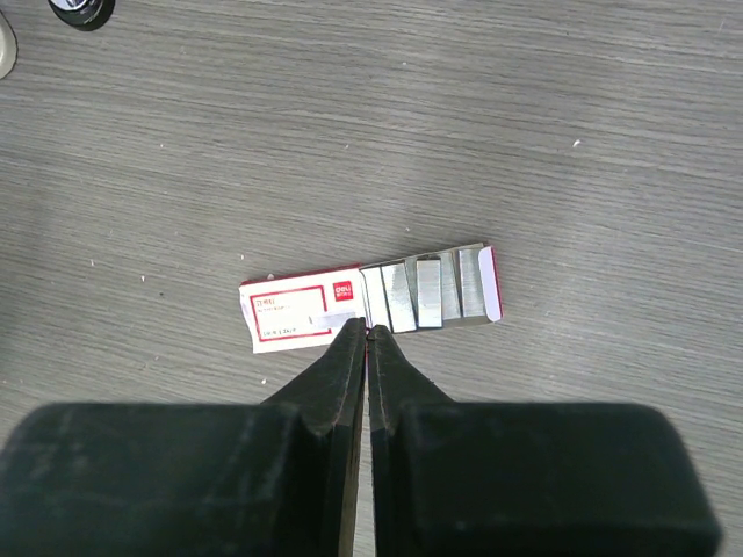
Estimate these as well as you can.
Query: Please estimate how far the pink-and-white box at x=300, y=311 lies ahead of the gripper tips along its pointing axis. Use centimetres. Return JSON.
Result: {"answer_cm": 6.0}
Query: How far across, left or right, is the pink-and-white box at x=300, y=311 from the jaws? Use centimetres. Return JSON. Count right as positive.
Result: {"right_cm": -3.7}
